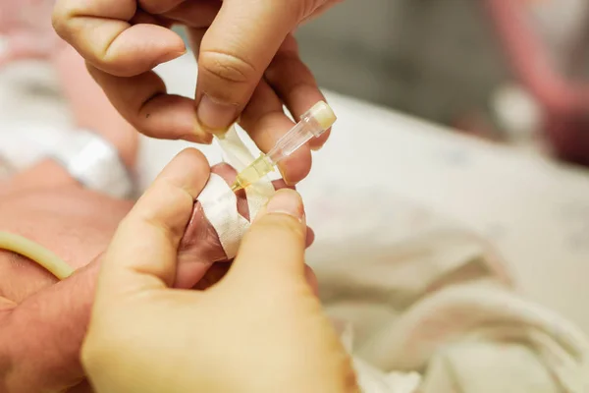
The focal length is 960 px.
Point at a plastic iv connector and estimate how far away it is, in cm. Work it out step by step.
Pixel: (288, 144)
Endpoints: (232, 190), (331, 108)
Size in the image = sqrt((331 - 232)**2 + (190 - 108)**2) = 129 px
Real size ~ 4.2 cm
Distance = focal length * real size / size in the image = 960 * 4.2 / 129 = 31.3 cm
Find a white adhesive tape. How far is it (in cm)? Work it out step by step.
Pixel: (228, 199)
Endpoints: (228, 257), (235, 130)
Size in the image = sqrt((235 - 228)**2 + (257 - 130)**2) = 127 px
Real size ~ 4.1 cm
Distance = focal length * real size / size in the image = 960 * 4.1 / 127 = 31.0 cm
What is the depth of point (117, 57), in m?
0.31
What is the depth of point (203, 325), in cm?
25.7
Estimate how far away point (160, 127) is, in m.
0.34
